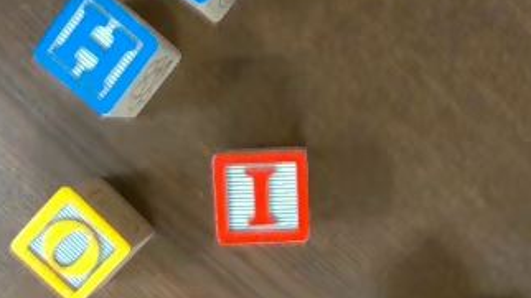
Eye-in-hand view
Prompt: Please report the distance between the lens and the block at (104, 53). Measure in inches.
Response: 6.5 in or so.

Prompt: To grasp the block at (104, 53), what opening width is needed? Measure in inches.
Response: 1.5 in, roughly.

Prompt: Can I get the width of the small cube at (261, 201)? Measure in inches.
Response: About 1.2 in, judging by the image.

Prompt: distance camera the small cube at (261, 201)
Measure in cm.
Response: Roughly 17.1 cm from the viewpoint.

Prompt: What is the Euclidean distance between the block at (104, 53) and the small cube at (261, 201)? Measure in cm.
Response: Around 6.6 cm, point to point.

